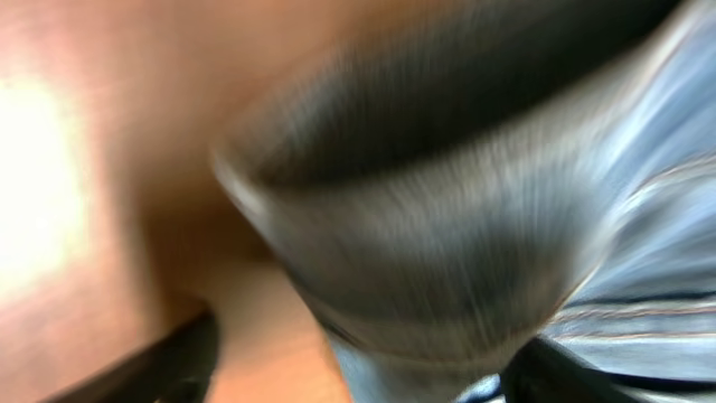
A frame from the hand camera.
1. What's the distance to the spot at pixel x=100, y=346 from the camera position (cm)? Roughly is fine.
9cm, roughly.
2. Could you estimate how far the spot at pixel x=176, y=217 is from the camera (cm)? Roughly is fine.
Close to 8cm.
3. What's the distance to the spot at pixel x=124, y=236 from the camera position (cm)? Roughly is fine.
Somewhere near 8cm.
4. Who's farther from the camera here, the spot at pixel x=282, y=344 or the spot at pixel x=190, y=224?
The spot at pixel x=282, y=344 is deeper.
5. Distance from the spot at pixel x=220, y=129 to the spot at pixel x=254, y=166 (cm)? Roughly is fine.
Around 1cm.
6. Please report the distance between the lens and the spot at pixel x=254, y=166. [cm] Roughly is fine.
The camera is 8cm from the spot at pixel x=254, y=166.
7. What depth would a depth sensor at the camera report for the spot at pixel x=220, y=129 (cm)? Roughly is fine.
8cm or so.
